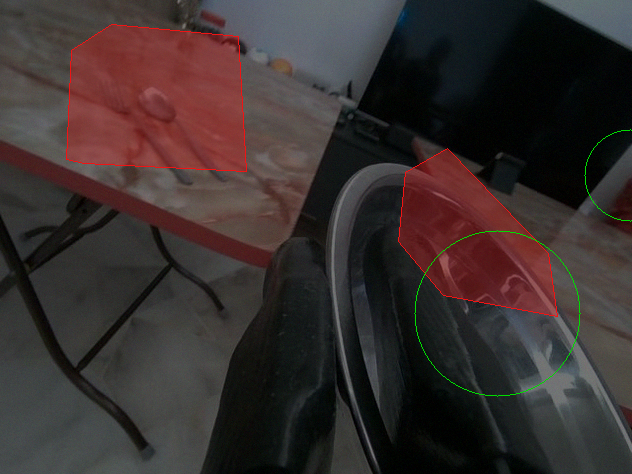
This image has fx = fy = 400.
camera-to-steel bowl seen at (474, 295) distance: 19 centimeters
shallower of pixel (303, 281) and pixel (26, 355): Pixel (303, 281)
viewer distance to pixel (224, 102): 64 centimeters
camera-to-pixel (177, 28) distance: 101 centimeters
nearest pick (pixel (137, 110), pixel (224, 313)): Pixel (137, 110)
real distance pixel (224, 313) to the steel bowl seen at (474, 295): 118 centimeters
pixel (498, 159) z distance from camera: 92 centimeters
